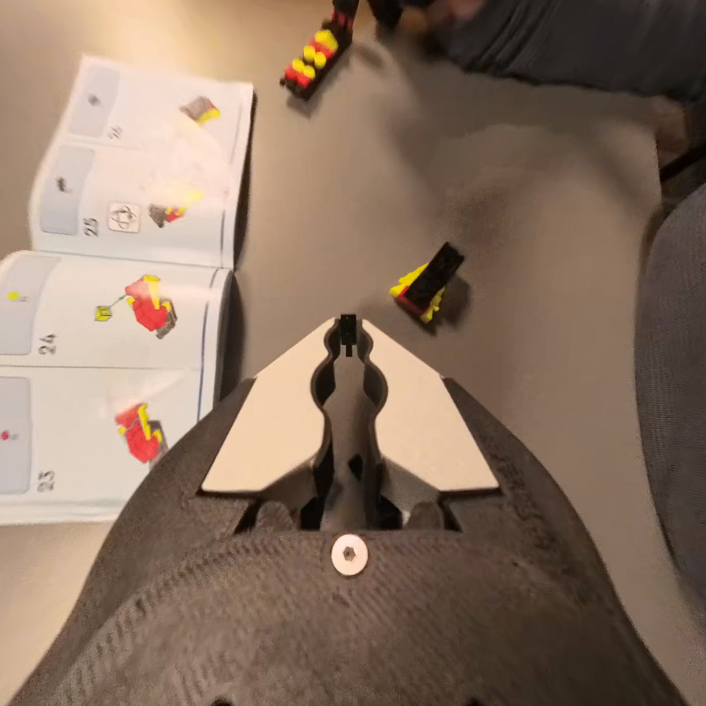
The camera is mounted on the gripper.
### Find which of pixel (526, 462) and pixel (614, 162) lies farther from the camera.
Pixel (614, 162).

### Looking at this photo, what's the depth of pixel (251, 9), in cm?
About 21.4 centimeters.

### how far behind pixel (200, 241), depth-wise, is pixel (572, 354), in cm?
About 3.9 centimeters.

